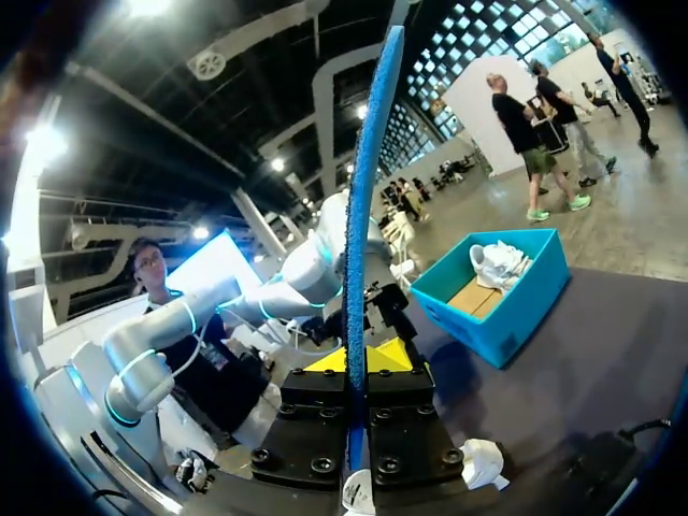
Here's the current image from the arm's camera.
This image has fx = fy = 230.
What's the z-distance of point x=300, y=119 from the camera (m)? -> Around 4.95 m.
Estimate how far from the lens point x=478, y=317 is. Use m. -> I'd say 0.54 m.
Nearer to camera: point x=189, y=184, or point x=285, y=140? -> Point x=189, y=184 is the nearer one.
